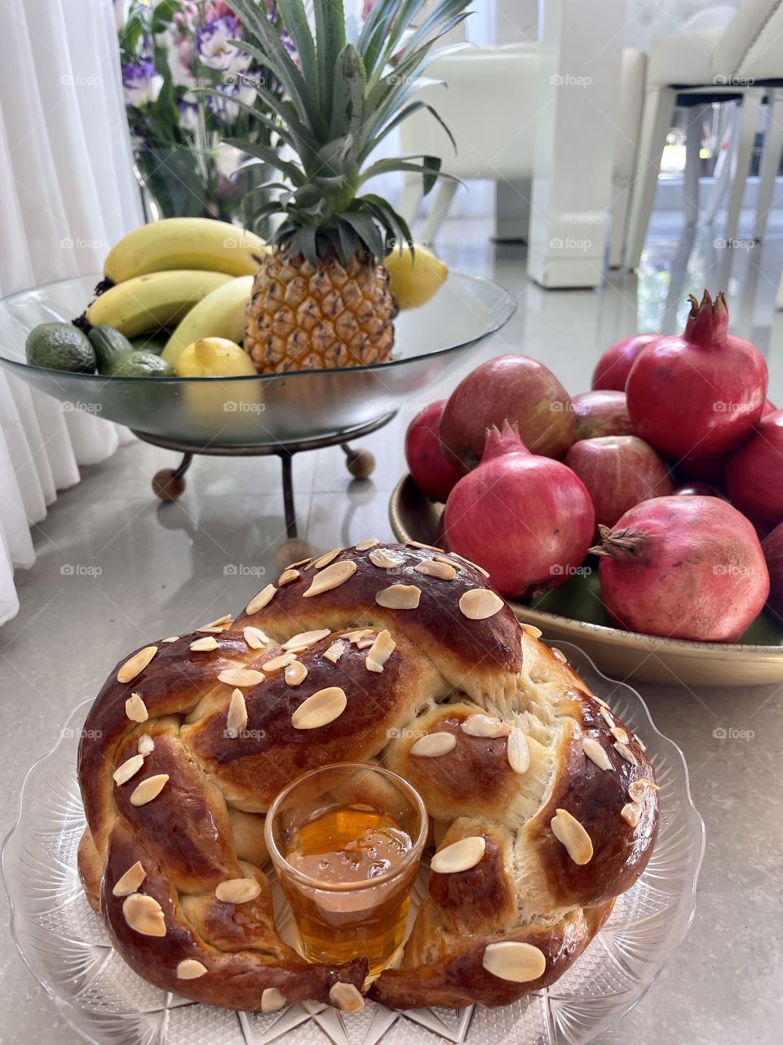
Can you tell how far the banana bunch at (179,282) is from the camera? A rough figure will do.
94 centimetres
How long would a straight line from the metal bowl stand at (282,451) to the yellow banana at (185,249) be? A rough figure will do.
25 centimetres
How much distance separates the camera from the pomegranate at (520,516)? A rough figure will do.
66 centimetres
